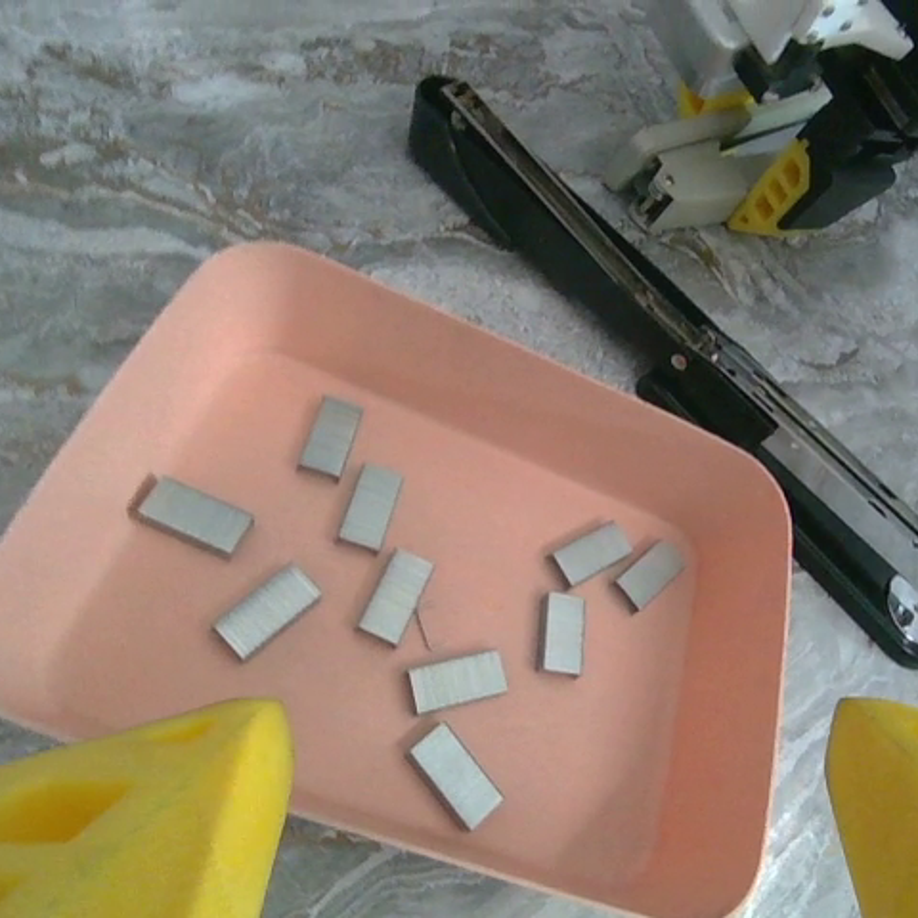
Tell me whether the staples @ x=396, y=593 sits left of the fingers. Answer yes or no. yes
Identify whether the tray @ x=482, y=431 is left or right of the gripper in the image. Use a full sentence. From the hand's current position, the tray @ x=482, y=431 is to the left.
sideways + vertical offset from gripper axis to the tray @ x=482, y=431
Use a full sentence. It's 2.5 centimetres to the left and 2.6 centimetres down in the gripper's frame.
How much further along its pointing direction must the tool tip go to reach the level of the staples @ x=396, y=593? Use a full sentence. Counting only the direction the gripper points, the staples @ x=396, y=593 is ahead of the jaw tips by 10.4 centimetres.
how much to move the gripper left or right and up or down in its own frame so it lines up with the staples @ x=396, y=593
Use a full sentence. It's 4.5 centimetres to the left and 5.2 centimetres down in the gripper's frame.
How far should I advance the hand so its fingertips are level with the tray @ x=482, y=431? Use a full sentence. Along where the gripper points, the separation between its tips and the tray @ x=482, y=431 is 15.7 centimetres.
